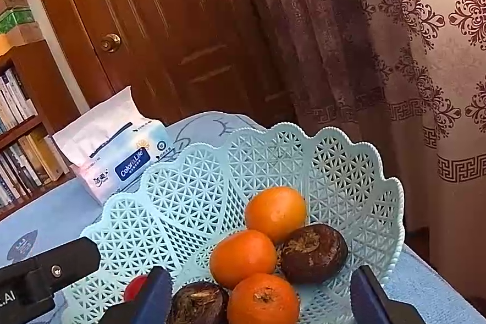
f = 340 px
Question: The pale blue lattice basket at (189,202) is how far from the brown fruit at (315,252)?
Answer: 12.9 cm

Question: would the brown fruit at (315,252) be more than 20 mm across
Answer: yes

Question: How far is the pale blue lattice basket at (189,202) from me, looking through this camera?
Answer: 27.7 cm

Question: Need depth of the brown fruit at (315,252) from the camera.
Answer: 18.6 cm

